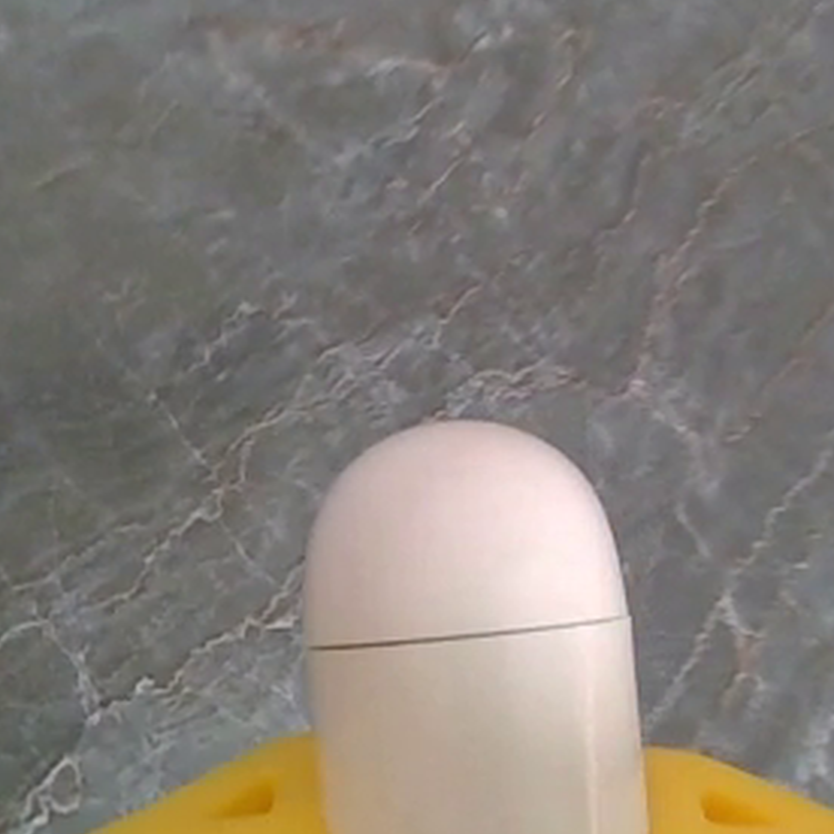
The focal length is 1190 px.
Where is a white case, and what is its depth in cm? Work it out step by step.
Pixel: (469, 772)
Edge pixels: (323, 774), (639, 747)
Apparent size = sqrt((639 - 323)^2 + (774 - 747)^2) = 317 px
Real size: about 1.9 cm
Depth = focal length * real size / apparent size = 1190 * 1.9 / 317 = 7.1 cm
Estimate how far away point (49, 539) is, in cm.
16.5
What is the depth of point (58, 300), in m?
0.177
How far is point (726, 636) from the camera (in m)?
0.217
